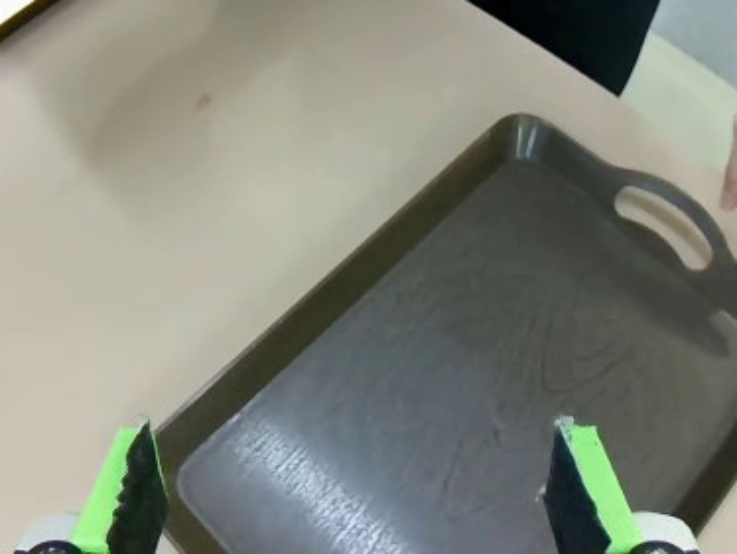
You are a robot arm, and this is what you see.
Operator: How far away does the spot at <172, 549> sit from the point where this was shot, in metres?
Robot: It's roughly 0.423 metres from the lens.
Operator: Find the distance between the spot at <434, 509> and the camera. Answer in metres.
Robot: Roughly 0.425 metres.
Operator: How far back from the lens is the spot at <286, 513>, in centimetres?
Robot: About 42.7 centimetres.
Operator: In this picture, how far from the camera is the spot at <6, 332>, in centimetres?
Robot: 48.9 centimetres.
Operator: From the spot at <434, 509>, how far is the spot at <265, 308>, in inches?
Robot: Best guess: 7.0 inches.
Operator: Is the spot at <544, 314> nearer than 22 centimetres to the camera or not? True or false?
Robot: False.
